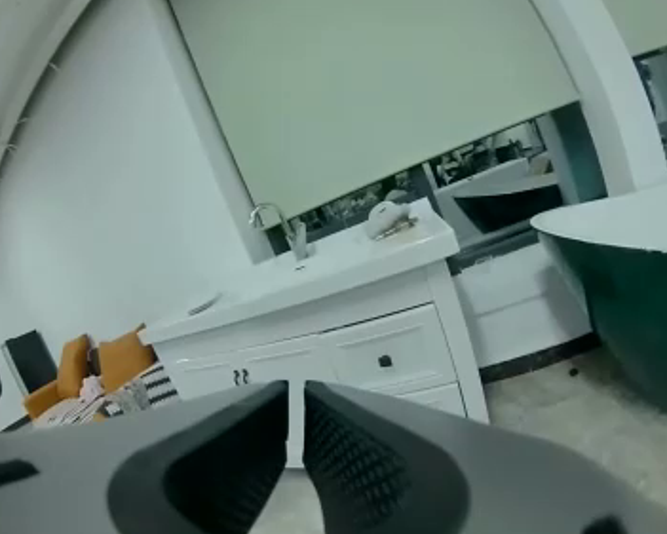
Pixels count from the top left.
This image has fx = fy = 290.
Along the camera's viewing axis, point x=80, y=111 is 4.3 feet out.
As the crow flies, point x=80, y=111 to point x=339, y=113 is 5.7 feet.
Relative to point x=266, y=324, point x=470, y=247 is further back by 2.0 feet.
The range from the camera to point x=400, y=132 is 3.8 feet.
